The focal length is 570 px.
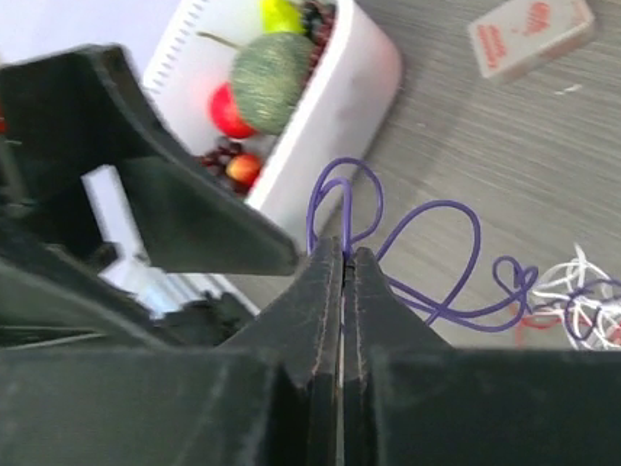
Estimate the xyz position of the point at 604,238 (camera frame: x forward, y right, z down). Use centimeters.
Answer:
(46.6, 25.0, 0.5)

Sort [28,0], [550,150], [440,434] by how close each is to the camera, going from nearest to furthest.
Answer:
[440,434]
[550,150]
[28,0]

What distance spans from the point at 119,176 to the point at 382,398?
229 millimetres

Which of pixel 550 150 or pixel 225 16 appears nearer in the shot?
pixel 550 150

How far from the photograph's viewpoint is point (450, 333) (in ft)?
1.792

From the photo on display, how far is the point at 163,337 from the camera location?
0.175 meters

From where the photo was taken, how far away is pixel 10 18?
0.647 m

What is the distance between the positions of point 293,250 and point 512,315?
339 mm

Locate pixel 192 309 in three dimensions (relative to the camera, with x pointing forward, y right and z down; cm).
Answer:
(62.9, -12.6, 8.1)

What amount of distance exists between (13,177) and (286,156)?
331 mm

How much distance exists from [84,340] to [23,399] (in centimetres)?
15.5

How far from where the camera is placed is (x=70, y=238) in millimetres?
243

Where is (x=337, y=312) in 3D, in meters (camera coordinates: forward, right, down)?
(0.097, 0.005, 0.013)

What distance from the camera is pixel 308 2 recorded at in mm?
640

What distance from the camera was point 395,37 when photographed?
2.142ft

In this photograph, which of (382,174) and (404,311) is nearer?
(404,311)

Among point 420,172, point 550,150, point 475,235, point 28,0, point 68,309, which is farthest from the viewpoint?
point 28,0

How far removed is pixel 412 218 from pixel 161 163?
15.59 inches

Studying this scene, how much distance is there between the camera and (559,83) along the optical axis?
513mm

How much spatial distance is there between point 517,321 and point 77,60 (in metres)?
0.415

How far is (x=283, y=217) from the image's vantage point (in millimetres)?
578

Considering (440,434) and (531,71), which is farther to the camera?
(531,71)

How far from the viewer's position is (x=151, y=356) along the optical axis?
3.6cm
